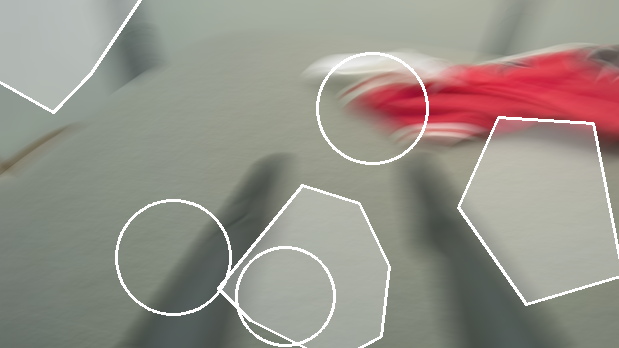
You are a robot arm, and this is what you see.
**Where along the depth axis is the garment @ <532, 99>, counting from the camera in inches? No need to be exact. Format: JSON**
{"result_in": 10}

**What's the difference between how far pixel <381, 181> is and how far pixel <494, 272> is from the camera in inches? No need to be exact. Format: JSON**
{"result_in": 7}

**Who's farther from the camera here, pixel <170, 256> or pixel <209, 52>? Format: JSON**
{"result": "pixel <209, 52>"}

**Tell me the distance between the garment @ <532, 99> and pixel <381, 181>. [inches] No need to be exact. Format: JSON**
{"result_in": 6}

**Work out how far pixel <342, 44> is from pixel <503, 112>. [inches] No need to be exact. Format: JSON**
{"result_in": 11}

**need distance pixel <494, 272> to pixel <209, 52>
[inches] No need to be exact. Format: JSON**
{"result_in": 18}

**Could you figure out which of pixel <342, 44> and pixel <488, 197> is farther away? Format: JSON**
{"result": "pixel <342, 44>"}

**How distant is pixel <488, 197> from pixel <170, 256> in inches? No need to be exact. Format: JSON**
{"result_in": 9}

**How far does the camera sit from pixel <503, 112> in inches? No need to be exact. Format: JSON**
{"result_in": 10}

